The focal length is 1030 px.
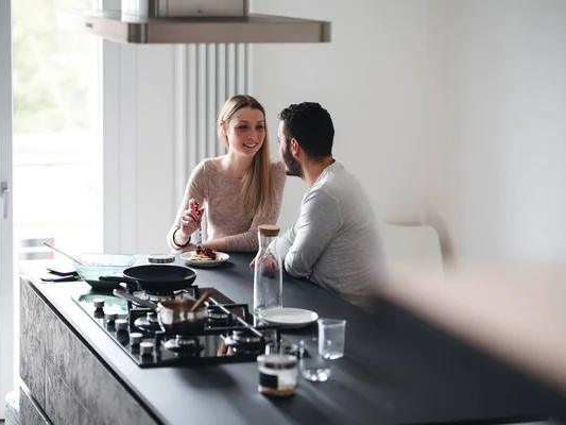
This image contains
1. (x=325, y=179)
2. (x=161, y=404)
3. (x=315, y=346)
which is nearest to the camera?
(x=161, y=404)

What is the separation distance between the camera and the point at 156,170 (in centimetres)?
507

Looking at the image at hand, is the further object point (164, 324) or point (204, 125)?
point (204, 125)

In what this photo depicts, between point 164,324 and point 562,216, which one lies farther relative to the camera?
point 562,216

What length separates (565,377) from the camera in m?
3.51

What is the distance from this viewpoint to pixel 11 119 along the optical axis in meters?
4.75

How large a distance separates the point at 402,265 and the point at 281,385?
3.08m

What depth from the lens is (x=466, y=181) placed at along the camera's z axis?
5198 millimetres

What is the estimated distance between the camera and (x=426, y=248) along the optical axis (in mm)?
5287

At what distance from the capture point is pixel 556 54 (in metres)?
4.44

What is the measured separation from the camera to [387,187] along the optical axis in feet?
18.1

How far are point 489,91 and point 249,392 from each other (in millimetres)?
2990

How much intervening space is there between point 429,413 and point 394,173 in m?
3.38

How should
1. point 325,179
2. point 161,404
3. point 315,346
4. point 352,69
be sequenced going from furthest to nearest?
point 352,69 > point 325,179 > point 315,346 > point 161,404

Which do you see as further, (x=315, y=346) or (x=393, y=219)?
(x=393, y=219)

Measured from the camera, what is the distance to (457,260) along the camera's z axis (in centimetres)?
528

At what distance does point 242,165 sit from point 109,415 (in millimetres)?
1915

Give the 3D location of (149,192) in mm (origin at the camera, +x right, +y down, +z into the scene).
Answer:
(-659, -97, 5080)

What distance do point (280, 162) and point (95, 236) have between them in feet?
3.80

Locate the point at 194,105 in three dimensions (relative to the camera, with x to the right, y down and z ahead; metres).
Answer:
(-0.43, -0.52, 5.00)

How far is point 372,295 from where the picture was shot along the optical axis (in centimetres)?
359

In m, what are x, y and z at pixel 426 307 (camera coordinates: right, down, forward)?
(0.73, 0.49, 5.29)

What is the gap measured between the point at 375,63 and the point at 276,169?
49.6 inches
